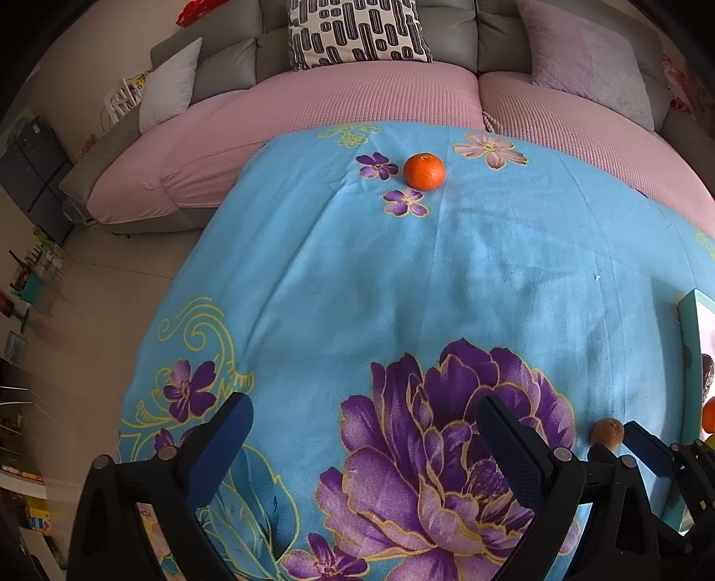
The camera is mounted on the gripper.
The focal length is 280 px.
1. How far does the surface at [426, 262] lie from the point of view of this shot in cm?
Maybe 20.0 cm.
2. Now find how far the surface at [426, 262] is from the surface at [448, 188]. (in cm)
Best guess: 9.4 cm.
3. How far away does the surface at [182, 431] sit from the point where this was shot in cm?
It's about 16.2 cm away.
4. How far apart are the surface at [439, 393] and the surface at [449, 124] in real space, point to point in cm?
Estimated: 39.8 cm.
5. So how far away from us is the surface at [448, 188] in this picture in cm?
Maybe 23.3 cm.
